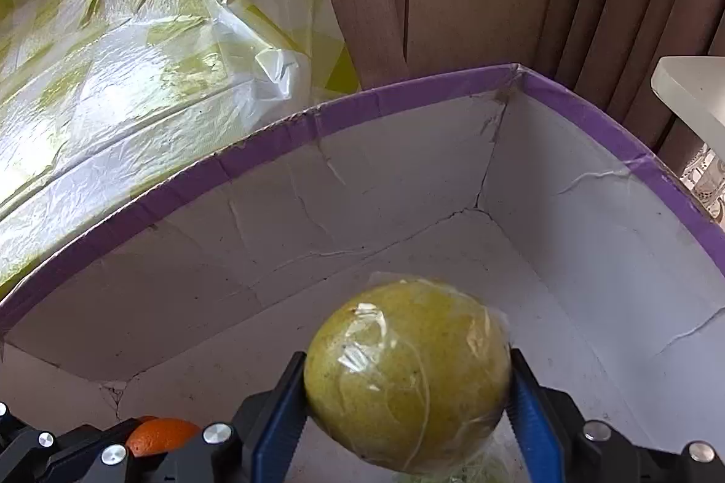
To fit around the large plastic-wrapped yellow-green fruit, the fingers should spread 5.5 centimeters.
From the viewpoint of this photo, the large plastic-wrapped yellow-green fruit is 8.8 centimeters away.
